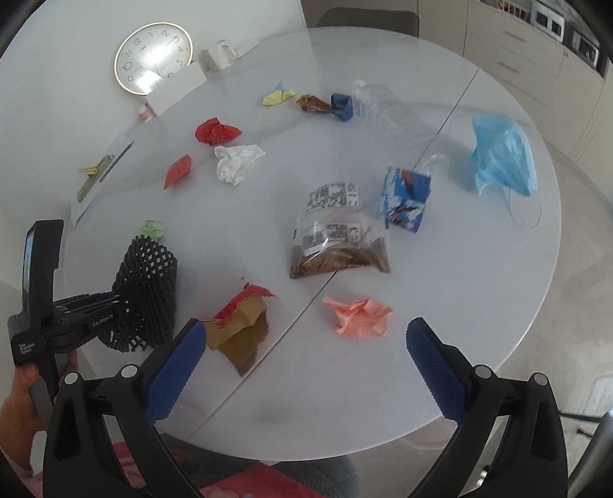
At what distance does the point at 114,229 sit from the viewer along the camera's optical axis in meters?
0.352

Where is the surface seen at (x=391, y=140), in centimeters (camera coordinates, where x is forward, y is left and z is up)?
(30.9, -12.3, 15.8)

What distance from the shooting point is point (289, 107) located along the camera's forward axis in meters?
0.390

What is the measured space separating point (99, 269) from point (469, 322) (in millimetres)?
560

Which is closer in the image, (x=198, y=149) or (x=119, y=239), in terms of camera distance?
(x=119, y=239)

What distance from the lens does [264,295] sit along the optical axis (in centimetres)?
22.2

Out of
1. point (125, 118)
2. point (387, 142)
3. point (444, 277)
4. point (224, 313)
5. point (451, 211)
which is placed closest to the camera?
point (224, 313)

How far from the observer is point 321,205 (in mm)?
225

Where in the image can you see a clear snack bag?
[337, 238]

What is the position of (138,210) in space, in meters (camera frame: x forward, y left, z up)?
(0.356, 0.305, 0.072)

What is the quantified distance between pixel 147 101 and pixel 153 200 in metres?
0.402

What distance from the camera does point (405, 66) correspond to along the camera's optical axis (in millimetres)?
416

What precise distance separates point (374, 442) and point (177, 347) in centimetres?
19.8

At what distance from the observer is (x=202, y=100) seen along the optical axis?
1.629 ft

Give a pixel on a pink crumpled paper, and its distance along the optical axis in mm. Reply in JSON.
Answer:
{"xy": [359, 316], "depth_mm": 202}

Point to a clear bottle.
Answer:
(384, 108)

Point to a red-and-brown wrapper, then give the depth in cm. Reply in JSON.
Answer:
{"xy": [239, 328], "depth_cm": 20.8}

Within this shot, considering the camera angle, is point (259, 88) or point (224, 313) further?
point (259, 88)

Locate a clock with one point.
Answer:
[151, 57]

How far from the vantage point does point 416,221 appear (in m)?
0.221

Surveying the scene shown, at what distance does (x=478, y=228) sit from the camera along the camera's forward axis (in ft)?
0.754

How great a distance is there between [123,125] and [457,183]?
88.4 cm
